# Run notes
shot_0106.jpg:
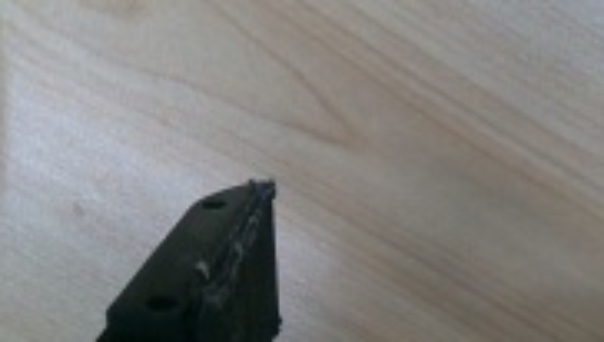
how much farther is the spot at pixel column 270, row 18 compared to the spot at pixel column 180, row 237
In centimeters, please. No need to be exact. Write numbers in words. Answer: five centimetres
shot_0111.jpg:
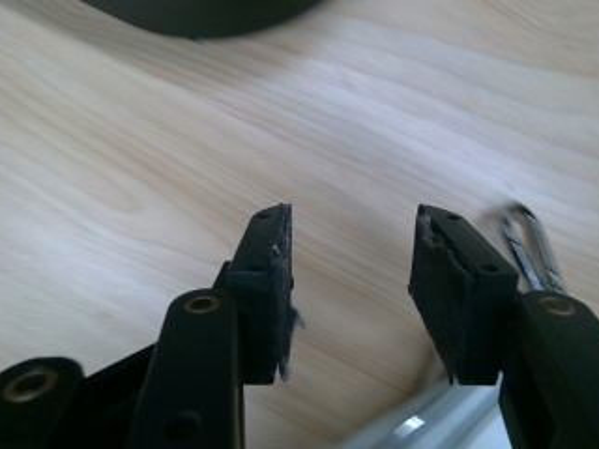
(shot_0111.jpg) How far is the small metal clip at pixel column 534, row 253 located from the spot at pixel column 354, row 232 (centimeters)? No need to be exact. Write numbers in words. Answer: seven centimetres
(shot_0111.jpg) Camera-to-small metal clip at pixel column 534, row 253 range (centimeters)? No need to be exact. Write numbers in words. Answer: fifteen centimetres
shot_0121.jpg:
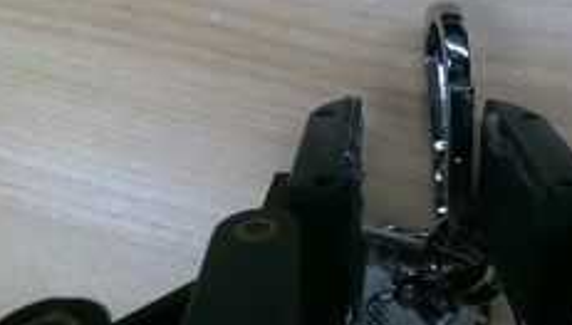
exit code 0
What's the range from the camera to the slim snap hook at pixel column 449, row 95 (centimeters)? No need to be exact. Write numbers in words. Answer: nine centimetres
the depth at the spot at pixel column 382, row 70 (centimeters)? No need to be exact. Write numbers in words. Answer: eleven centimetres
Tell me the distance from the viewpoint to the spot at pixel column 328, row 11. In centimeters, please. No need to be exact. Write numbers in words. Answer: eleven centimetres
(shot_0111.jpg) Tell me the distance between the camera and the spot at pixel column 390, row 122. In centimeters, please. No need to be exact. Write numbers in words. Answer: sixteen centimetres
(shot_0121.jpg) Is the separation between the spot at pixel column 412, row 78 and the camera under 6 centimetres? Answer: no
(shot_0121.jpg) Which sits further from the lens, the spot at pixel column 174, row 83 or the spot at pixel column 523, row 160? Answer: the spot at pixel column 174, row 83
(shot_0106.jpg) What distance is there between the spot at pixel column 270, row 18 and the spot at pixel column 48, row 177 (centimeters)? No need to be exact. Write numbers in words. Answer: five centimetres
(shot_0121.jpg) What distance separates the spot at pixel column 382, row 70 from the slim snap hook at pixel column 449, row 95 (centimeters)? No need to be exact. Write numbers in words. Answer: three centimetres
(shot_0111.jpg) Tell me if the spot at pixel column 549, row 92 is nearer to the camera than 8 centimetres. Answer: no
